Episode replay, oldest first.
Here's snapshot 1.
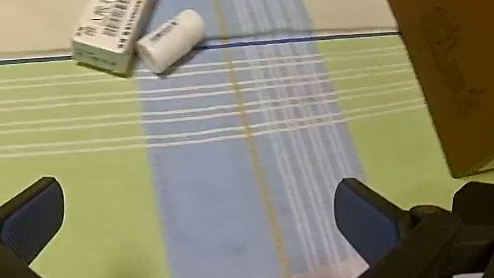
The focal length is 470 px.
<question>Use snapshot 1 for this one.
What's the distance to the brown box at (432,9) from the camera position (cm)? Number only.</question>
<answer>34</answer>
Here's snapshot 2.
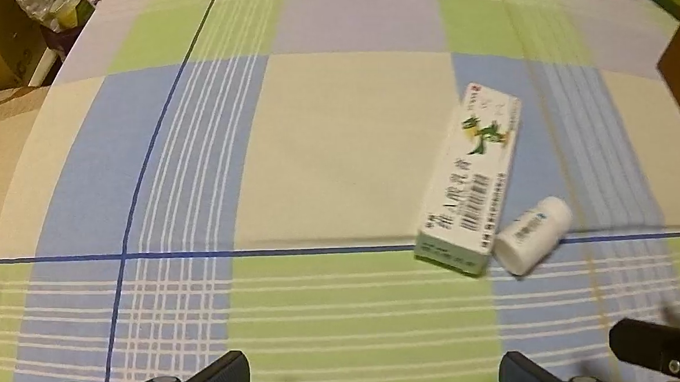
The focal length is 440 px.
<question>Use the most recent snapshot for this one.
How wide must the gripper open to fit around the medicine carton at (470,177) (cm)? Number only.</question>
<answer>4</answer>
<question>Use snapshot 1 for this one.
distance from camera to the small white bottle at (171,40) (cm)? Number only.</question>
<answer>33</answer>
